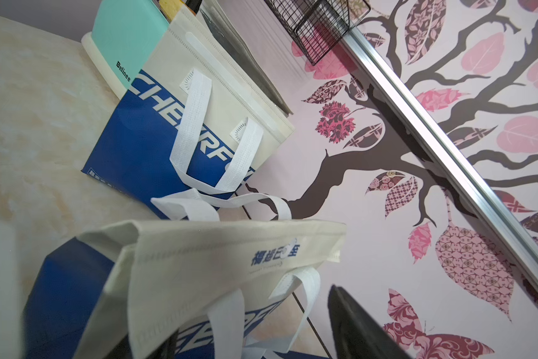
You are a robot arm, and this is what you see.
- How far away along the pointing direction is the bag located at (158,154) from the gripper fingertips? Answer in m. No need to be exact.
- 0.22 meters
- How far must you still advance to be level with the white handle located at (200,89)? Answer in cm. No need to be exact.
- 21 centimeters
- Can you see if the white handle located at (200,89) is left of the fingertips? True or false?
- true
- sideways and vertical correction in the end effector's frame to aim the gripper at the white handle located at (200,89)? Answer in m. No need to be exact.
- left 0.07 meters, up 0.07 meters
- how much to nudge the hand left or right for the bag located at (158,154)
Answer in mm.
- left 137 millimeters
